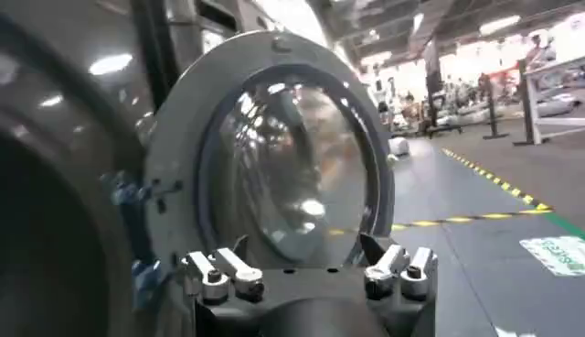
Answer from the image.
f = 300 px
What distance separates pixel [497, 172] from the camera, in metres? Round it. Digits only.
=> 2.5
Compare the depth of pixel [467, 233] and pixel [421, 222]; which is closer to the camera?
=> pixel [467, 233]
does pixel [479, 251] sit closer to the lens than pixel [506, 215] does
Return a boolean.
=> true
Pixel [571, 322] further away than pixel [469, 285]? Return a boolean.
=> false
